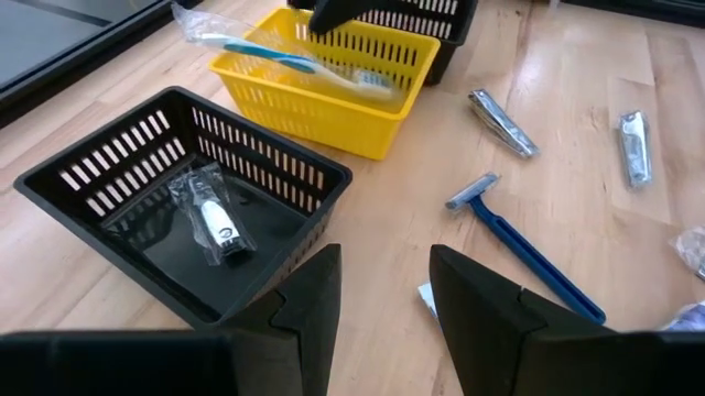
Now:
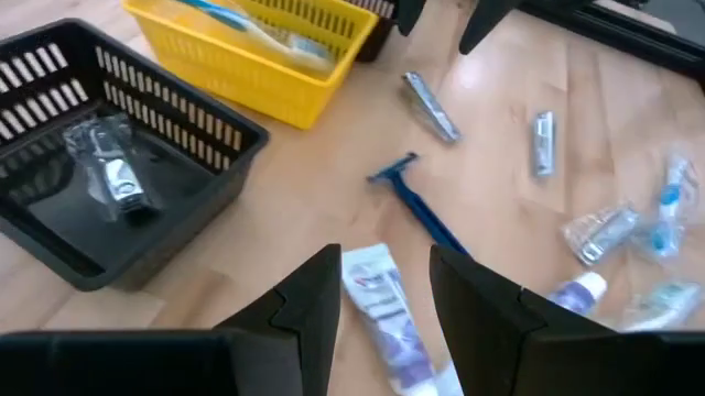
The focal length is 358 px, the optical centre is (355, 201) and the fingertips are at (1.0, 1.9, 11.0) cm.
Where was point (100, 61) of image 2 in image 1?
[196, 119]
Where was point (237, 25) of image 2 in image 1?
[306, 69]
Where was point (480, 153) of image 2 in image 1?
[562, 166]
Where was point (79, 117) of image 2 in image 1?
[180, 170]
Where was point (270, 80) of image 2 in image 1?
[342, 118]
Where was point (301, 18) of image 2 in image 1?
[363, 52]
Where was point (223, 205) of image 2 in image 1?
[310, 242]
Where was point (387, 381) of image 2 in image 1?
out of view
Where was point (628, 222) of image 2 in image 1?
out of view
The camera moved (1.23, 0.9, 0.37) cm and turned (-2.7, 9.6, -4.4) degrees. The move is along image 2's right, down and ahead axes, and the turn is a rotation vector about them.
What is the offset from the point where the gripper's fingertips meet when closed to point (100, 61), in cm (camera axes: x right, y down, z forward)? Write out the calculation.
Same point in image 1: (196, 119)
Lens distortion: small
With the camera's turn undone = (196, 119) rotated by (2.7, -9.6, 4.4) degrees = (123, 76)
Shift in x = 123 - 100 = 23 px
Pixels from centre = 123 - 355 = -232 px
Depth = (focal length · move right - pixels from centre · move ahead) / shift = (358 · 1.23 - (-232) · 0.37) / 23 = (440.34 - (-85.84)) / 23 = 526.18 / 23 = 22.9 cm
Right of the camera ≈ -16.5 cm
Down from the camera ≈ -9.1 cm
Offset = (right, down, depth) - fingertips = (-16.5, -9.1, 22.9) - (1.0, 1.9, 11.0) = (-17.5, -11.0, 11.9) cm
Between the fingers? no
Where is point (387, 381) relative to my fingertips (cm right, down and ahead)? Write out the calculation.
Same point in image 1: out of view, so can't triangulate
Estimated depth ≈ 18.3 cm
Right of the camera = (x - centre x) · depth / focal length = (387 - 355) · 18.3 / 358 = 1.6 cm
Down from the camera = (y - centre y) · depth / focal length = (381 - 201) · 18.3 / 358 = 9.2 cm
Offset = (right, down, depth) - fingertips = (1.6, 9.2, 18.3) - (1.0, 1.9, 11.0) = (0.6, 7.3, 7.3) cm
Between the fingers? no
